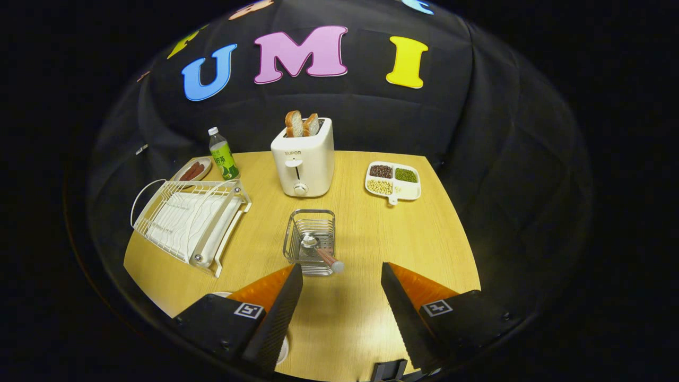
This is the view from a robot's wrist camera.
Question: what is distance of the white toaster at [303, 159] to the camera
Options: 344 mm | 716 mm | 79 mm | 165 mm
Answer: 344 mm

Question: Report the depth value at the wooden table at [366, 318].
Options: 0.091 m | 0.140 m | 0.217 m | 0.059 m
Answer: 0.217 m

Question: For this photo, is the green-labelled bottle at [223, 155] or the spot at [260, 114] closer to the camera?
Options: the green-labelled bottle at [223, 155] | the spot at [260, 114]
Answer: the green-labelled bottle at [223, 155]

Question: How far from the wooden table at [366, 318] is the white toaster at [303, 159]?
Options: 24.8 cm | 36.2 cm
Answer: 36.2 cm

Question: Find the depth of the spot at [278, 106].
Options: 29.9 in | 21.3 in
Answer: 21.3 in

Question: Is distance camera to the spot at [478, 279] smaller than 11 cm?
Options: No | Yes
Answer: No

